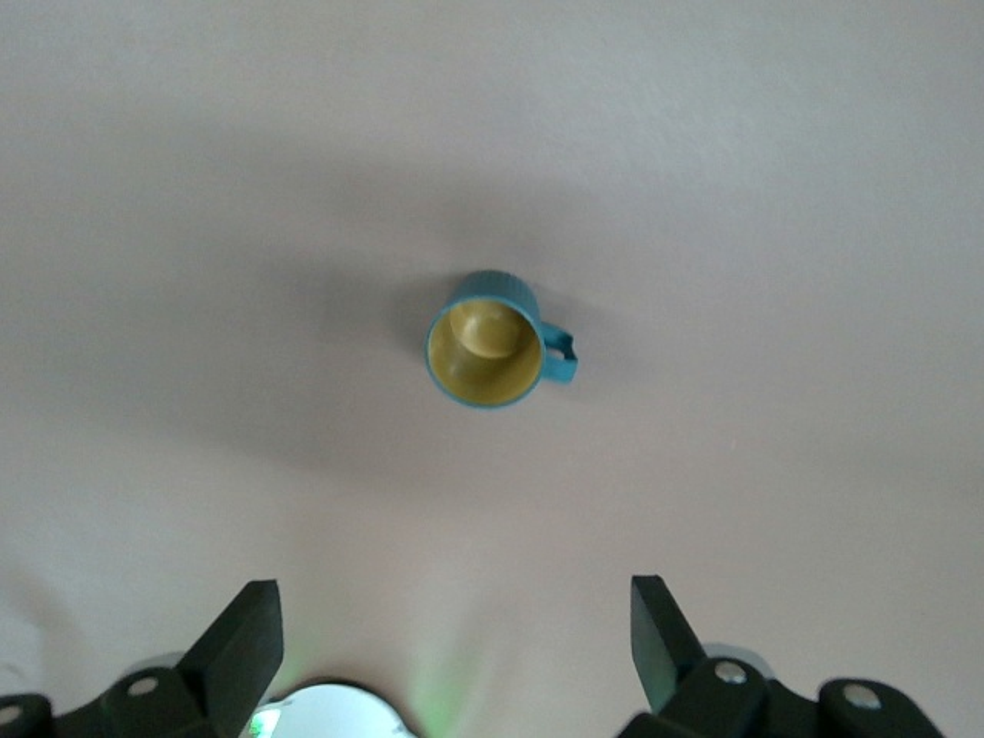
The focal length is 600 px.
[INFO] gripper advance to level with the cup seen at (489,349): 0.333 m.
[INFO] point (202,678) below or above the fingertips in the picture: Below.
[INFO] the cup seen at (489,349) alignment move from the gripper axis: 0.009 m to the right and 0.039 m up.
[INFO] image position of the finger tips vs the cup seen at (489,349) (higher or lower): Lower.
